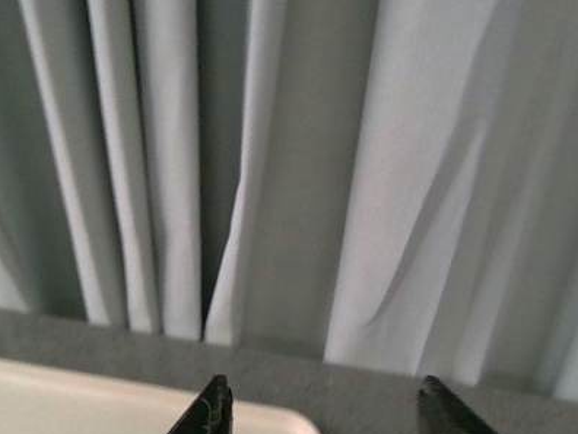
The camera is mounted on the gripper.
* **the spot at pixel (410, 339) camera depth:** 0.449 m
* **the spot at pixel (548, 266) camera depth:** 0.418 m
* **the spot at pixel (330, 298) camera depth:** 0.471 m
